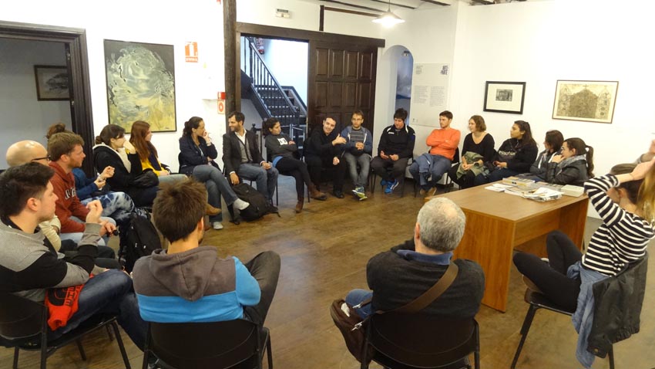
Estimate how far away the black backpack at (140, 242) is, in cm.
303.3
